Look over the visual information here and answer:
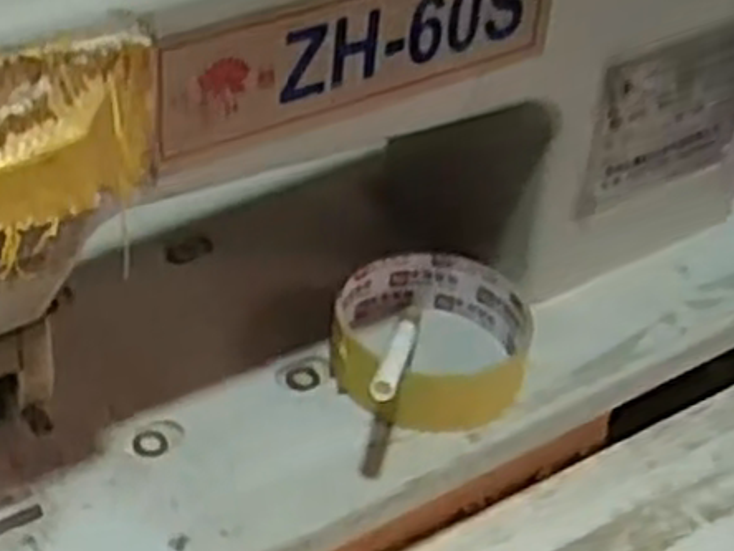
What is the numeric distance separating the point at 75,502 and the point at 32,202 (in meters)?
0.146

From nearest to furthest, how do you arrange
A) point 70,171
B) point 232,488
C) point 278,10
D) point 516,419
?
point 70,171 < point 278,10 < point 232,488 < point 516,419

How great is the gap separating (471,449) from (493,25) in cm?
16.5

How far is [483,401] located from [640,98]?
0.147 m

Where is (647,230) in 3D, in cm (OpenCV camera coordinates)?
(12.6, -2.1, 57.5)

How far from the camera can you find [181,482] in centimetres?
45.1

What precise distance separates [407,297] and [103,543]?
7.41 inches

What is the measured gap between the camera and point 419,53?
0.424 m

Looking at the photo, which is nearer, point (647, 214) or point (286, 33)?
point (286, 33)

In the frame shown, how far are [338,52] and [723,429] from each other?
0.297m

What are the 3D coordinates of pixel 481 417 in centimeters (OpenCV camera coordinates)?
(4.5, 5.7, 49.2)

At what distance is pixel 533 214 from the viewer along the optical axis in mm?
530

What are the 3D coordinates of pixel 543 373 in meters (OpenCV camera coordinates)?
(0.071, 0.041, 0.514)

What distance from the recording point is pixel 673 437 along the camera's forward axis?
58.8cm

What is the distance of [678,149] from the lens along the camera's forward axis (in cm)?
56.8

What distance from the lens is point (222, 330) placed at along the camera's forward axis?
52.8 centimetres

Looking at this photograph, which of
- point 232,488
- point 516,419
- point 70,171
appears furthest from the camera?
point 516,419

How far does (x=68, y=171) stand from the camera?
0.336 metres

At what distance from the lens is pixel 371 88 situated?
419 mm

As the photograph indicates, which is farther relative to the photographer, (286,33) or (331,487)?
(331,487)

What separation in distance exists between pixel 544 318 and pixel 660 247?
83mm

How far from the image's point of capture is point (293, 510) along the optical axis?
44.7cm

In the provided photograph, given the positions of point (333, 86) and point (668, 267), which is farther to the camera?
point (668, 267)
